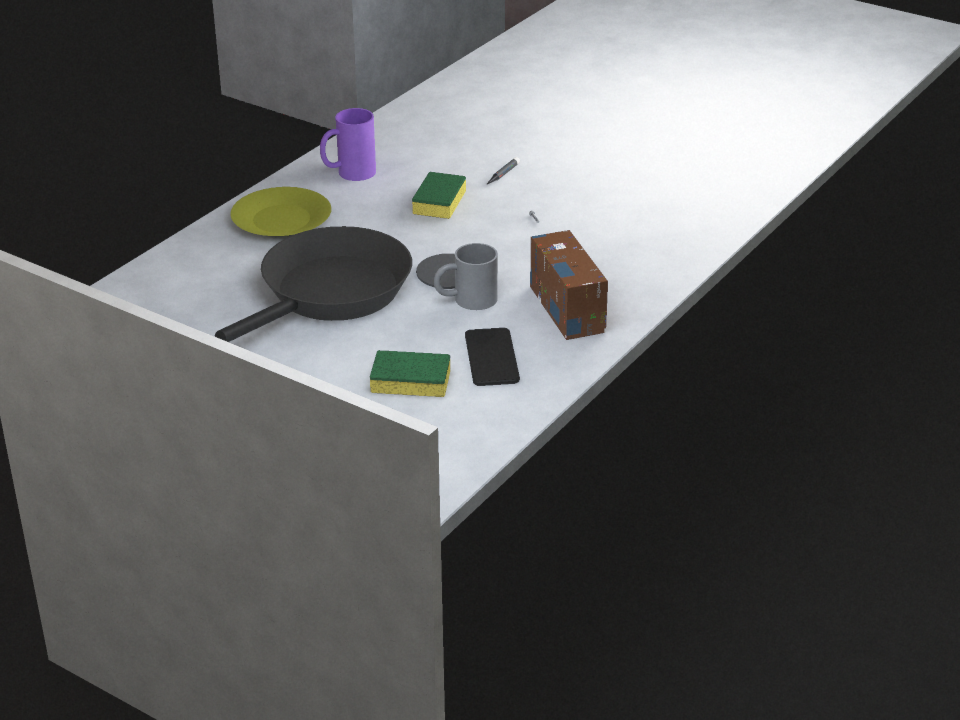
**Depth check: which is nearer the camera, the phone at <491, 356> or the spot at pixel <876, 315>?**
It looks like the phone at <491, 356> is nearer.

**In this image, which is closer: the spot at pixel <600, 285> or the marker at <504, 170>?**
The spot at pixel <600, 285> is closest.

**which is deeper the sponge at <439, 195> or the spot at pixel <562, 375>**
Looks like the sponge at <439, 195>.

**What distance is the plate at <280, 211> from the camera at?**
Somewhere near 2.96 meters.

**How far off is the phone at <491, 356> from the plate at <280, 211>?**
Somewhere around 0.58 meters.

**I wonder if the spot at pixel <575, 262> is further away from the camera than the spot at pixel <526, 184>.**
No.

